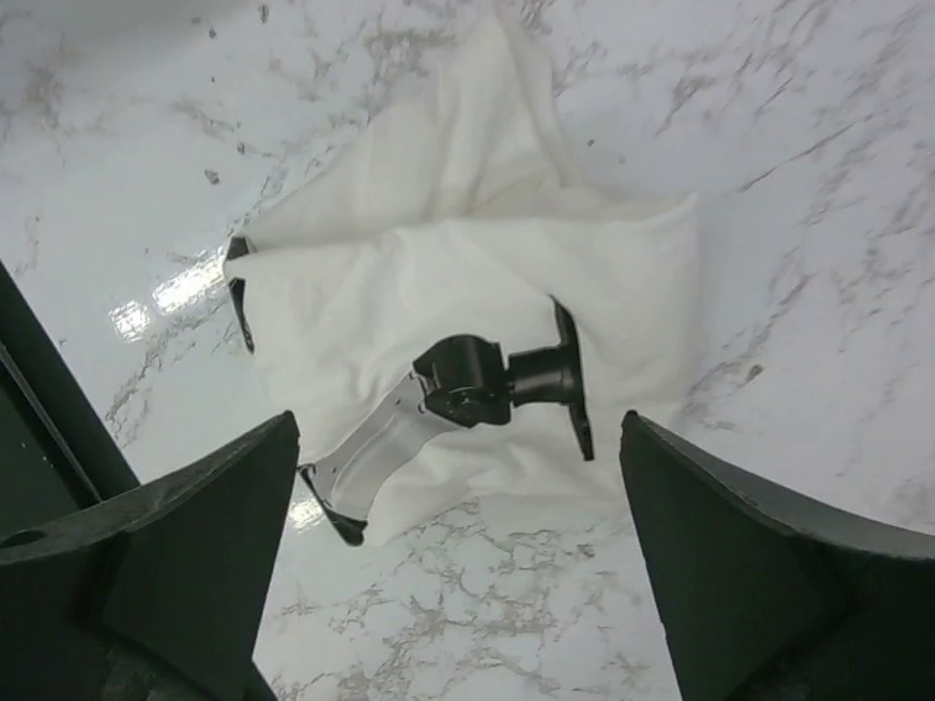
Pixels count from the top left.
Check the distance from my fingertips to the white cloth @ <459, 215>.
229 mm
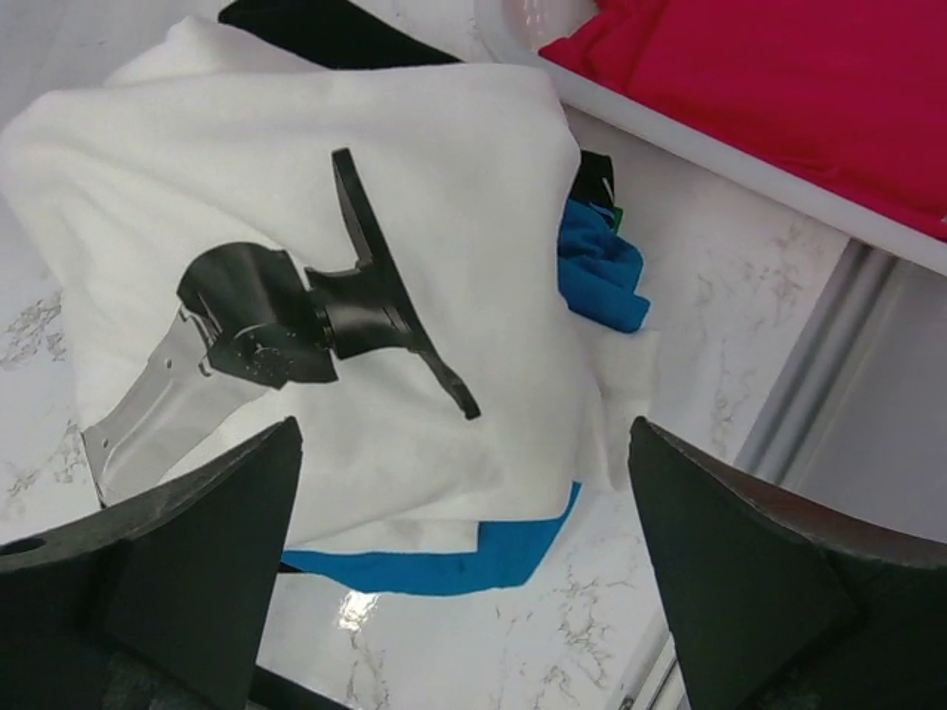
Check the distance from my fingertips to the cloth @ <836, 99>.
334 mm
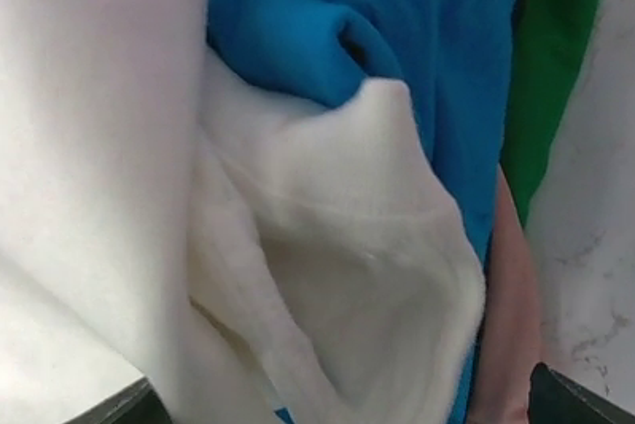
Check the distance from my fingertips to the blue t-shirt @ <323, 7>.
83 mm
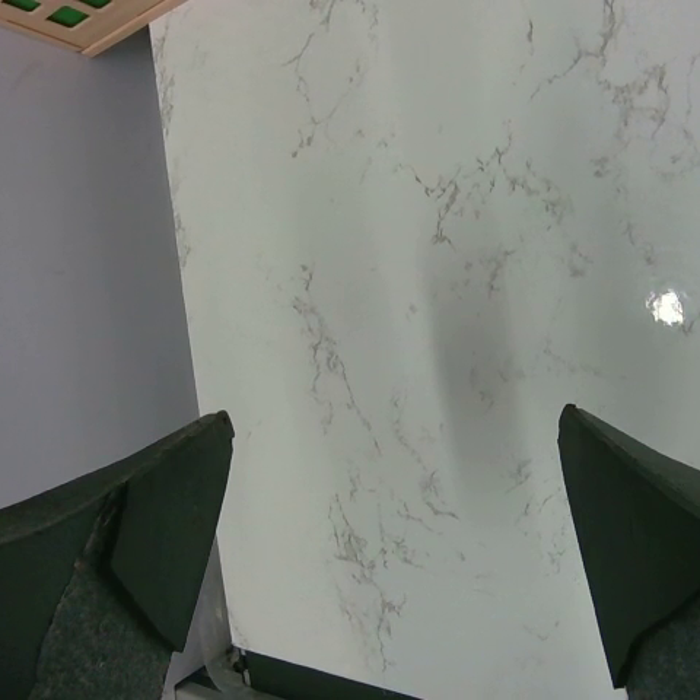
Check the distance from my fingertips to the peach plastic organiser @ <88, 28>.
305 mm
